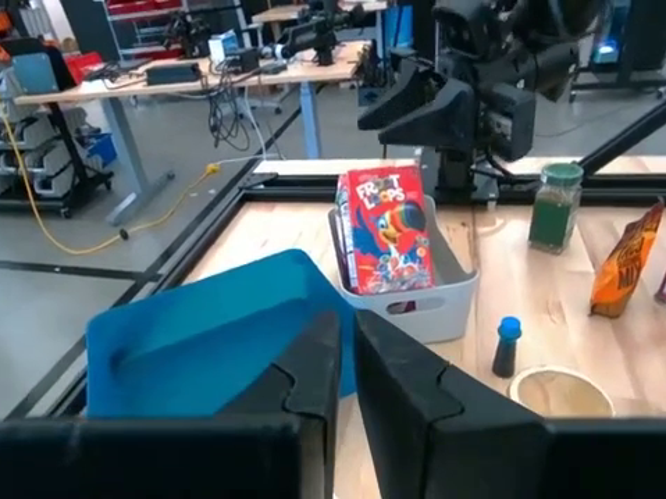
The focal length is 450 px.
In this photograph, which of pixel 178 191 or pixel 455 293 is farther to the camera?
pixel 178 191

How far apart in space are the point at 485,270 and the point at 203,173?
9.544 ft

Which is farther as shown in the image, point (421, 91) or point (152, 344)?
point (152, 344)

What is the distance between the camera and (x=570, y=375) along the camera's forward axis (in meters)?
0.301

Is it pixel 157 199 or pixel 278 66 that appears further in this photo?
pixel 157 199

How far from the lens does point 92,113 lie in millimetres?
3650

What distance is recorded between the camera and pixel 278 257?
0.536 m

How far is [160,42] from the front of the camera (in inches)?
173.19

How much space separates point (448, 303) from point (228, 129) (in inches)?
138.31

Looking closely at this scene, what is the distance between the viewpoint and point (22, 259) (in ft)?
7.926

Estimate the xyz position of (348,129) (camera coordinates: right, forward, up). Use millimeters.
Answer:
(110, 3493, 920)

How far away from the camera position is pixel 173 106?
4807mm

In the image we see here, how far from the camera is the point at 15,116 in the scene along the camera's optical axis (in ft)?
7.969

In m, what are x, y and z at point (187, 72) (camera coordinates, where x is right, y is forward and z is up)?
(-0.695, 2.096, 0.837)

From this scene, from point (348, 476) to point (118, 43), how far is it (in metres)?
5.196

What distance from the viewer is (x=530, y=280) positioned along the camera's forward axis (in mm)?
560

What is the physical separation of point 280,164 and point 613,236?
0.595 meters

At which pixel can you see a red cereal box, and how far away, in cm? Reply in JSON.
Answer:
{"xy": [385, 228], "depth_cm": 43.1}
